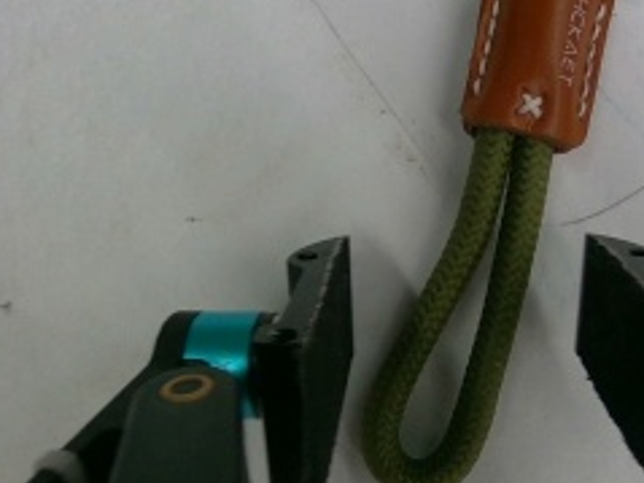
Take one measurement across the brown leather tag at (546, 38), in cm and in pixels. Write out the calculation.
Actual span ≈ 2.2 cm
Edge pixels: (481, 25), (603, 50)
Apparent span = √((603 - 481)² + (50 - 25)²) = 125 px
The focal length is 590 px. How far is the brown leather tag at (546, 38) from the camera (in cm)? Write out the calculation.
Depth = focal length · actual span / apparent span = 590 · 2.2 / 125 = 10.4 cm
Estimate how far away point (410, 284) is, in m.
0.113
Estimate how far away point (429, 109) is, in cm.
11.3
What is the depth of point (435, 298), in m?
0.105
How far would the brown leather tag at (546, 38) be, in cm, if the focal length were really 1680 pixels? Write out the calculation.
Depth = focal length · actual span / apparent span = 1680 · 2.2 / 125 = 29.6 cm
